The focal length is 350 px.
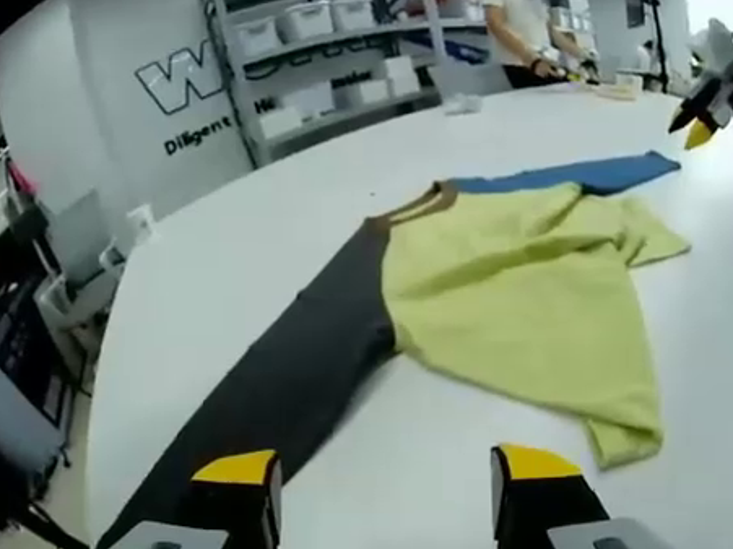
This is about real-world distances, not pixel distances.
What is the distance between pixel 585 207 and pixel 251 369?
40.5 cm

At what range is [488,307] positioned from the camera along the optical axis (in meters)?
0.261

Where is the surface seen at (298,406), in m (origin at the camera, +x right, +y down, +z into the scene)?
(-0.050, 0.093, 0.230)

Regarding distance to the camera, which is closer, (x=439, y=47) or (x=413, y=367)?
(x=413, y=367)

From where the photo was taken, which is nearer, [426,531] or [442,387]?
[426,531]

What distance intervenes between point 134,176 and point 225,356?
8.012ft

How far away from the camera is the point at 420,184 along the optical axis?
52.8cm

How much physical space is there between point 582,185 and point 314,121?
196.7 centimetres

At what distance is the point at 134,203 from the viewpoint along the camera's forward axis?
203.7 cm

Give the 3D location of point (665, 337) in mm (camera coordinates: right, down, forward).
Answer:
(223, 43, 183)

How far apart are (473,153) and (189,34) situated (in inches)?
97.61

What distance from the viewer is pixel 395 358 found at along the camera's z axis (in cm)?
25.0

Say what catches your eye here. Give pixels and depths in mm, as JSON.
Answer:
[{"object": "brown collar", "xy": [426, 202], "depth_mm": 448}, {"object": "yellow-green shirt", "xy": [532, 304], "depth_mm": 252}, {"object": "person", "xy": [524, 20], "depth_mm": 1179}]

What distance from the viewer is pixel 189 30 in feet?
5.931

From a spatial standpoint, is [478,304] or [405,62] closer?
[478,304]

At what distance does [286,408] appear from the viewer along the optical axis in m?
0.233

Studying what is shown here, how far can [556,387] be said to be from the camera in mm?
186

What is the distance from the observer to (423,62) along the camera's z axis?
2.567 m
